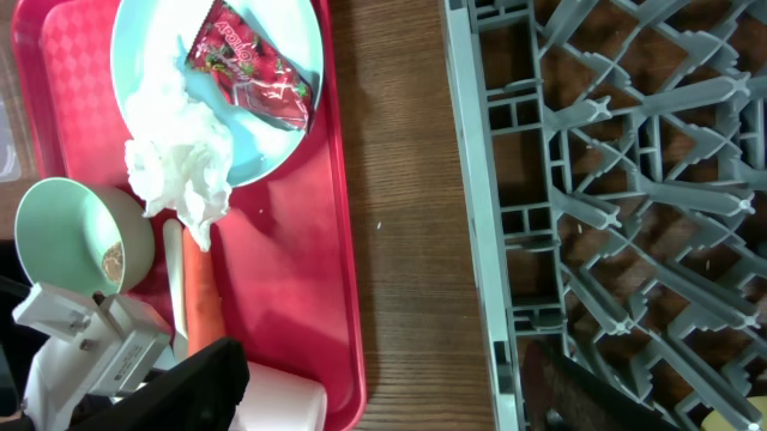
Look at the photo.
The left/right displacement of the grey plastic dishwasher rack at (714, 202) relative to the tool tip is 0.18m to the right.
The side offset from the fingertips to the red tray at (283, 256) works out to 0.08m to the left.
Projected onto the approach axis, the distance from the fingertips to the carrot at (206, 329) comes to 0.18m.
The forward offset of the grey plastic dishwasher rack at (714, 202) from the gripper's fingertips along the gripper's pointing direction is 0.12m.
The red tray at (283, 256) sits 0.33m from the camera.
